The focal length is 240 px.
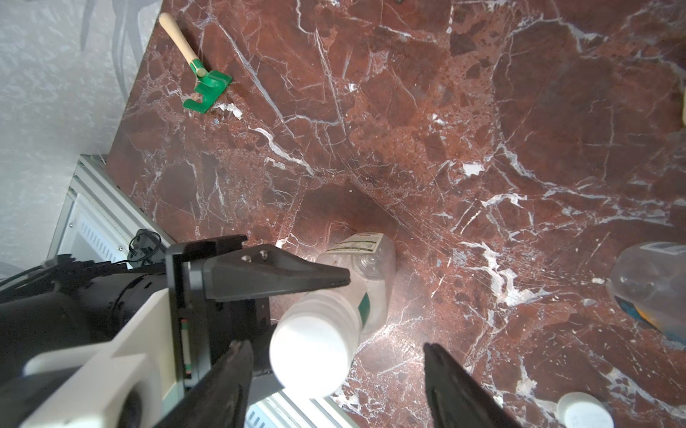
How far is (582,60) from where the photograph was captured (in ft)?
0.78

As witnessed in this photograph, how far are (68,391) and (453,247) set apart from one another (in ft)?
0.99

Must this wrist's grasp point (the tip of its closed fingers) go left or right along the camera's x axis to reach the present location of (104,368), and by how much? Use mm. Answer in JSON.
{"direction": "left", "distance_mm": 82}

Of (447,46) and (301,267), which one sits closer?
(301,267)

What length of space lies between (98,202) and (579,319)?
770 millimetres

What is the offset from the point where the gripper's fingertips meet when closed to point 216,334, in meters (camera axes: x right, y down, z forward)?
(-0.072, 0.016, 0.051)

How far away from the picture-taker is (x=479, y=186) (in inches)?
10.64

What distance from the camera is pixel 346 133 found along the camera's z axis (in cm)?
31.6

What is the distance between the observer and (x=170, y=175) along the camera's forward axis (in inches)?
16.47

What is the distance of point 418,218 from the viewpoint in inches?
11.50

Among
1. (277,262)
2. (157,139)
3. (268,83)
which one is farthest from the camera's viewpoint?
(157,139)

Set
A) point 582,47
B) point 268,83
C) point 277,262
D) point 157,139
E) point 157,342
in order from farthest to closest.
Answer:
1. point 157,139
2. point 268,83
3. point 582,47
4. point 277,262
5. point 157,342

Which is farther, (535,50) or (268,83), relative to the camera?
(268,83)

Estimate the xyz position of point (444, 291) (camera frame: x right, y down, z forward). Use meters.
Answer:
(0.130, 0.083, 0.287)

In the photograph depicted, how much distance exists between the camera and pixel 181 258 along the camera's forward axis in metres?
0.14

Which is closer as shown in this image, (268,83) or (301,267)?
(301,267)

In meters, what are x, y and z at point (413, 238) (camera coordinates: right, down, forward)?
(0.096, 0.026, 0.295)

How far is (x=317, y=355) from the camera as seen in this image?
0.353ft

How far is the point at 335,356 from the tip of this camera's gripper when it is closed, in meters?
0.01

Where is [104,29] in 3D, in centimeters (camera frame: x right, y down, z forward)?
(-40.3, -30.4, 42.0)

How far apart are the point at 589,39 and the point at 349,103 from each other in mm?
244

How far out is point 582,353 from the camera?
248 mm

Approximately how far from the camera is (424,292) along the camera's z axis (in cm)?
29.4

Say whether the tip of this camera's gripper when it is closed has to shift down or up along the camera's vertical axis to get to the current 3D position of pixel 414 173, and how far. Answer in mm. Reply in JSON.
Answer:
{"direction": "up", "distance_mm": 99}

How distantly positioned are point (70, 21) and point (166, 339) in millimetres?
548

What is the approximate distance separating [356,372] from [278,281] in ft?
0.83

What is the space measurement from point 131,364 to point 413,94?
0.32m
